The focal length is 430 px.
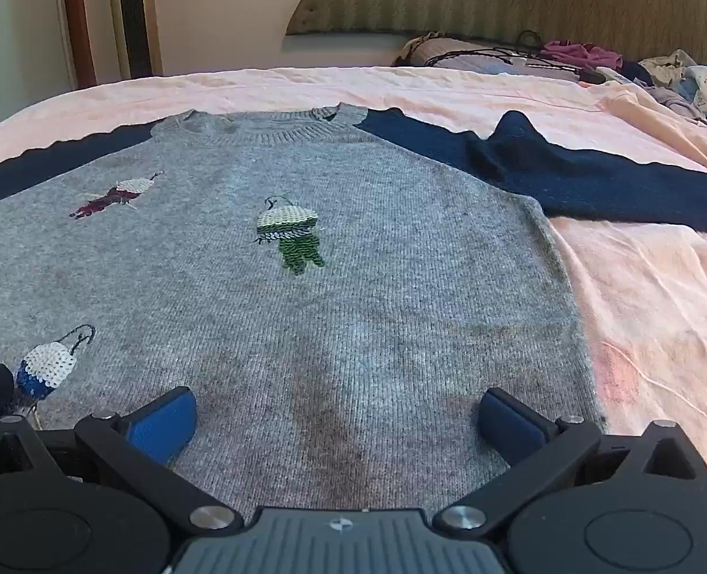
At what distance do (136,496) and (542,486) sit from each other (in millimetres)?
69

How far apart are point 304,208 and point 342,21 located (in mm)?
1213

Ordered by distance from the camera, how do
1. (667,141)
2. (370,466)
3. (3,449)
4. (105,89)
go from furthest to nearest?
(105,89), (667,141), (370,466), (3,449)

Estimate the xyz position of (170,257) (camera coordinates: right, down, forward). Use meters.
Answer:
(-0.094, -0.016, 0.206)

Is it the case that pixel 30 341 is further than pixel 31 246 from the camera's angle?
No

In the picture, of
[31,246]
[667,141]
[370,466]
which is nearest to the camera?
[370,466]

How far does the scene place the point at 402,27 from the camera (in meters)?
1.182

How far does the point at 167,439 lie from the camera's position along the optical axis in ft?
0.357

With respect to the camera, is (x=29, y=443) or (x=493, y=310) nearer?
(x=29, y=443)

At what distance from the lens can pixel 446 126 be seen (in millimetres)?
377

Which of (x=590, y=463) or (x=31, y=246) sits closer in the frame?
(x=590, y=463)

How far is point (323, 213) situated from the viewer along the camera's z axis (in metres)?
0.241

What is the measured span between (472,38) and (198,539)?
1.497 m

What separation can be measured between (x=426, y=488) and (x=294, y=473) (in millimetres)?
40

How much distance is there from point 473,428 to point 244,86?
506 mm

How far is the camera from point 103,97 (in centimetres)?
53.3

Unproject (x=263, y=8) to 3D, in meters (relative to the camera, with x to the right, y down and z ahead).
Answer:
(-0.280, -0.889, 1.138)

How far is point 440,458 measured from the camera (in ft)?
0.410

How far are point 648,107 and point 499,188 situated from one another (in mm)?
421

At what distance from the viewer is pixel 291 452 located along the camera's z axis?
0.414 ft

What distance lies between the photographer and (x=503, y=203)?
0.247 metres

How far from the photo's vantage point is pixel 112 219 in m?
0.240

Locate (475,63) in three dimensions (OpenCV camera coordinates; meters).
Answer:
(0.280, -0.509, 0.854)
